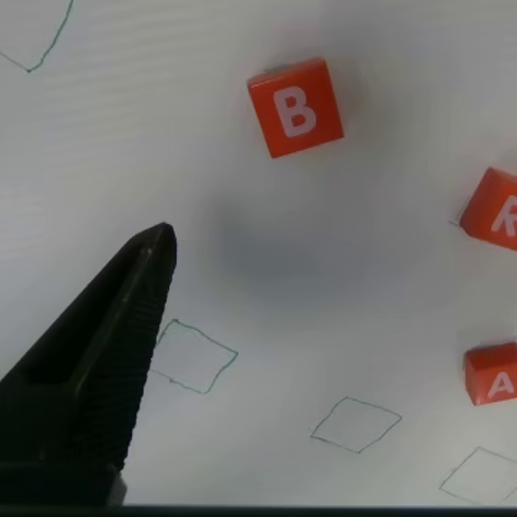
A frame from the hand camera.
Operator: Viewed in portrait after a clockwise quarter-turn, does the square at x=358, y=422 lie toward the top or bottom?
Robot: bottom
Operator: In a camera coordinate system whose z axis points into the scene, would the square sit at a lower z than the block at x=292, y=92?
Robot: no
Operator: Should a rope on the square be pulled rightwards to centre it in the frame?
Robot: no
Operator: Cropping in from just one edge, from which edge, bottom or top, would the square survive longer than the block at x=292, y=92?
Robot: top
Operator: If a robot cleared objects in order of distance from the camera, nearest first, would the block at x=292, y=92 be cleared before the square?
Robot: yes
